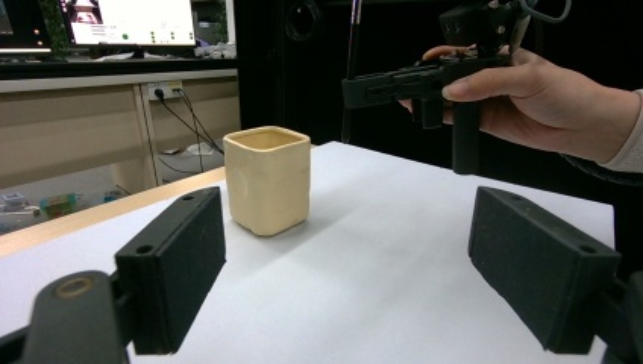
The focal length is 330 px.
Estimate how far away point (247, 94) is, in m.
1.489
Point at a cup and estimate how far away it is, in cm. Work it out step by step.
Location: (269, 181)
Edge pixels: (226, 181), (310, 181)
Span in pixels = 310 - 226 = 84 px
Real span ≈ 9.6 cm
Depth = focal length × real span / span in pixels = 330 × 9.6 / 84 = 37.7 cm
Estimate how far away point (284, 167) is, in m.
0.355
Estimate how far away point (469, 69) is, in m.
0.263
